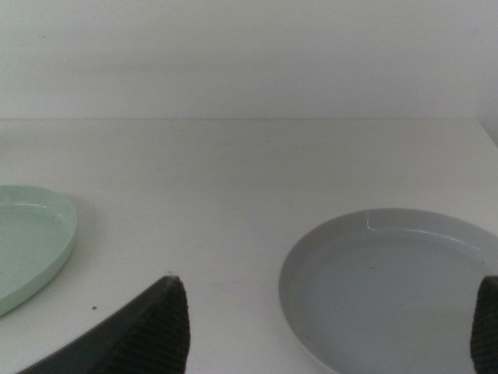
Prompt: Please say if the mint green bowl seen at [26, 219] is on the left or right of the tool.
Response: left

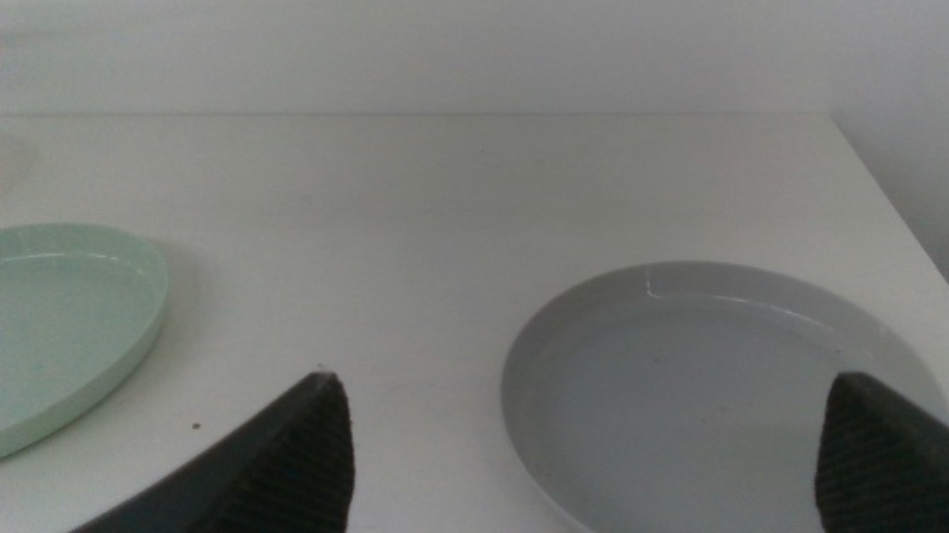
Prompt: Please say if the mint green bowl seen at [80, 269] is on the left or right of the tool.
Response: left

